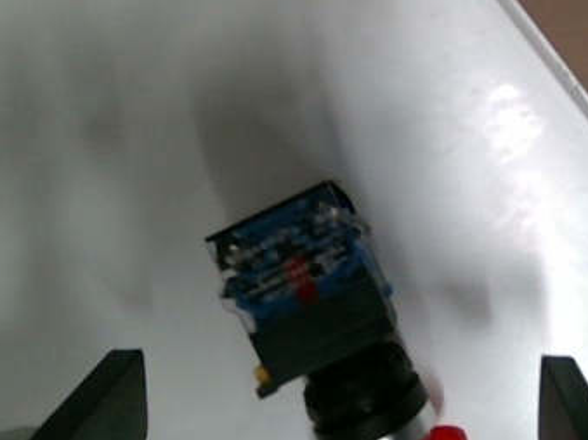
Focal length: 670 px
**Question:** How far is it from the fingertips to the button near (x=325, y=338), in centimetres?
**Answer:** 1.0

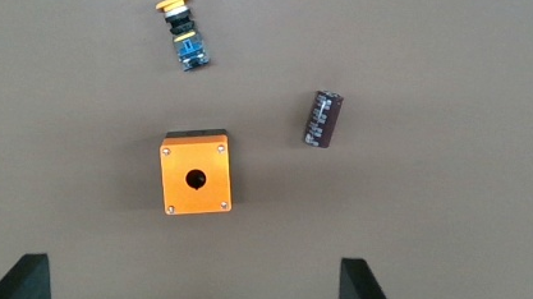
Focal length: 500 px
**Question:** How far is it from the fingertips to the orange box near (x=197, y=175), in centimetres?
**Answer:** 38.2

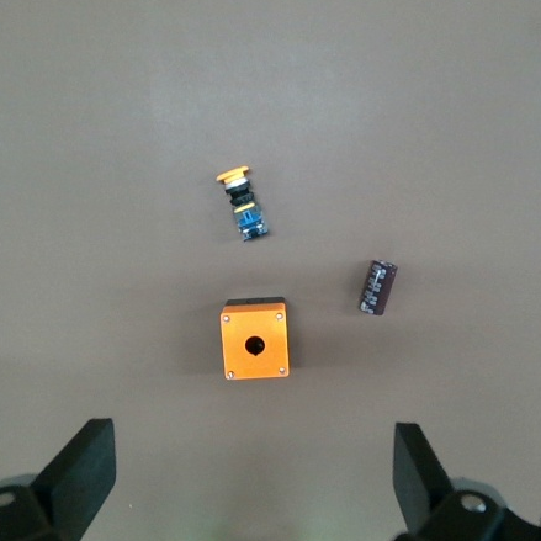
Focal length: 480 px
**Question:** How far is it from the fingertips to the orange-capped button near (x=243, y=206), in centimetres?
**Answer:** 38.7

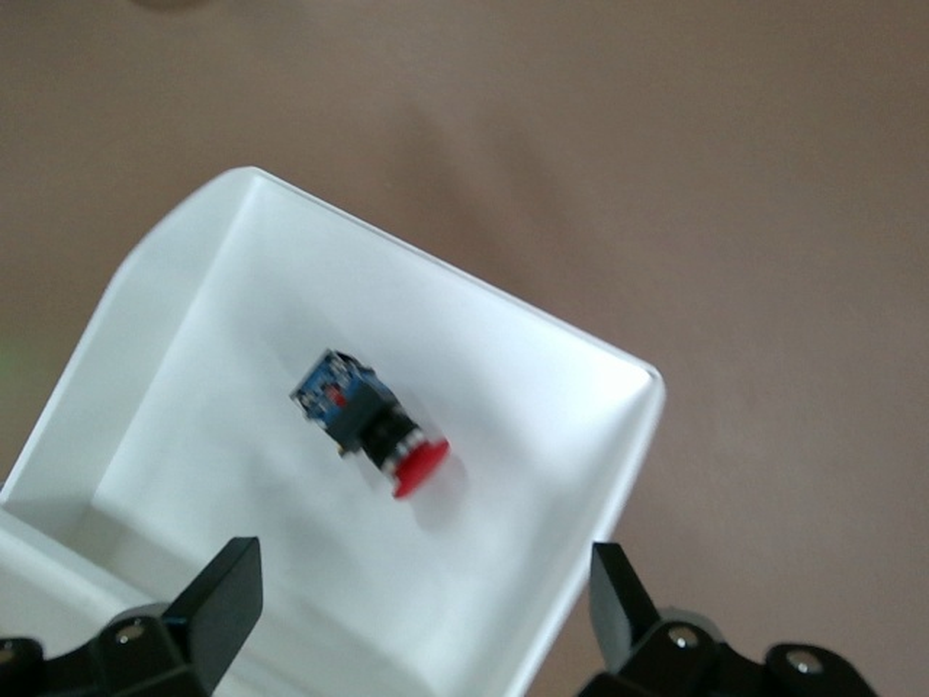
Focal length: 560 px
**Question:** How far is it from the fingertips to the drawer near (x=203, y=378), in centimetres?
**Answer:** 22.5

